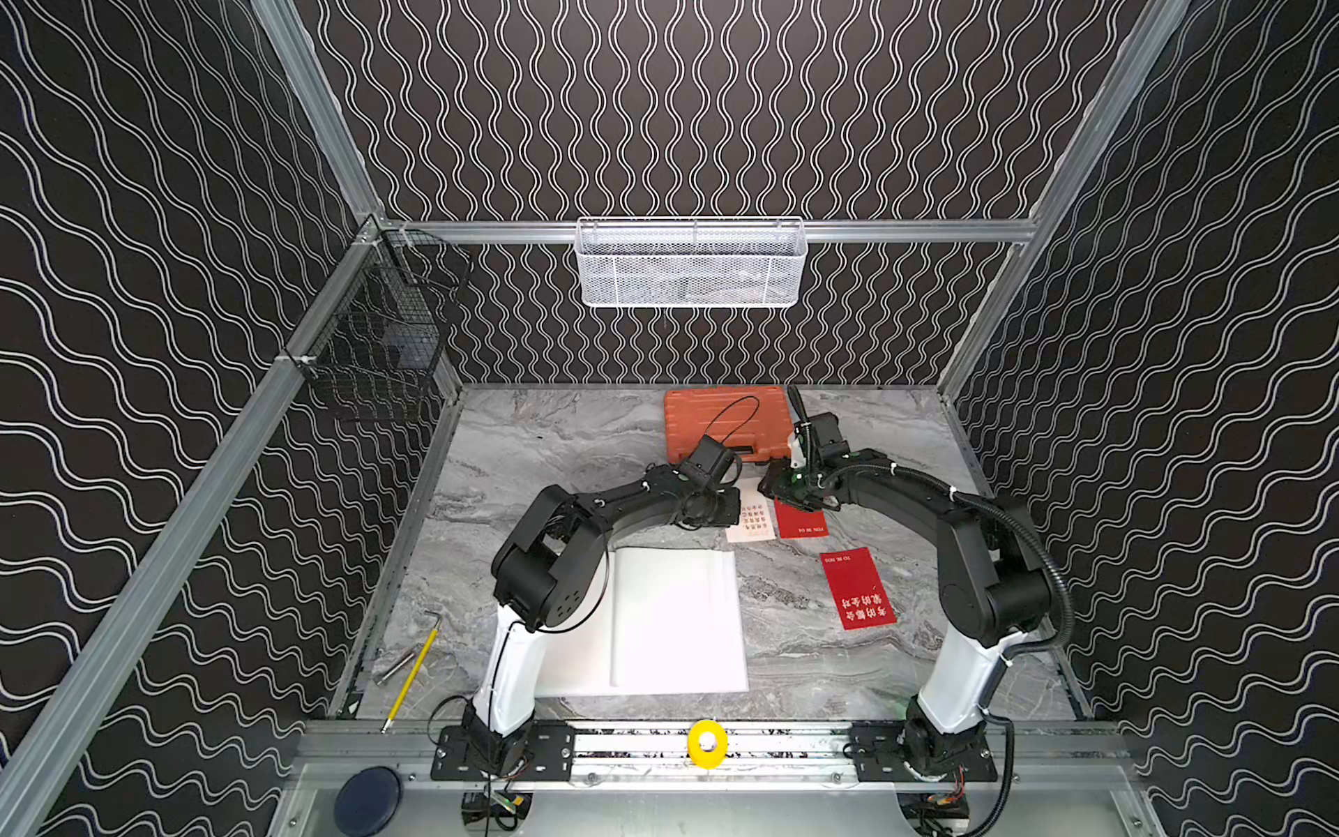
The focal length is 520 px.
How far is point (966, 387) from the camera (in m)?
1.224
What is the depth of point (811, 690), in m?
0.820
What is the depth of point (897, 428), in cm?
115.8
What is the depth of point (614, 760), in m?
0.767
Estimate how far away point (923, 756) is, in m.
0.673
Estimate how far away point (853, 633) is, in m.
0.880
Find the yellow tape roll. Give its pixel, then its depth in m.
(707, 759), 0.749 m
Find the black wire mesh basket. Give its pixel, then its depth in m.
(393, 316), 1.050 m
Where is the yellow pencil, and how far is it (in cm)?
(395, 711), 79.8 cm
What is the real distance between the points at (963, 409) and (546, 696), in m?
1.101
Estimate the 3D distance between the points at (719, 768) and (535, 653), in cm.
35.2
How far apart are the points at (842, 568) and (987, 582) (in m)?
0.448
